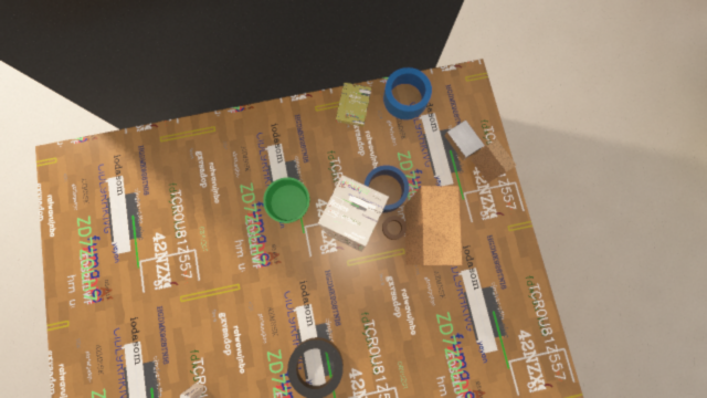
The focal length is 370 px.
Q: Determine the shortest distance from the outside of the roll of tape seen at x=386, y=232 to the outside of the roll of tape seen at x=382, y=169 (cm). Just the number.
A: 1.1
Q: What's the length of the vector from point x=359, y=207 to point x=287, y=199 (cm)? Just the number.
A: 29.9
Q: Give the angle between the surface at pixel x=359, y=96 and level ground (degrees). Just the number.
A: 0
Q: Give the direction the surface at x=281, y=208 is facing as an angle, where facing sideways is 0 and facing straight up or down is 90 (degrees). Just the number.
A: 89
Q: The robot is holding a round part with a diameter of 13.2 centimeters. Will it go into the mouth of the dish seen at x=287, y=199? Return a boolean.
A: false
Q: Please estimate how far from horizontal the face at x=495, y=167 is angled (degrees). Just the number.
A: 89
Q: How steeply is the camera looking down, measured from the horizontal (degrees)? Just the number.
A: 80
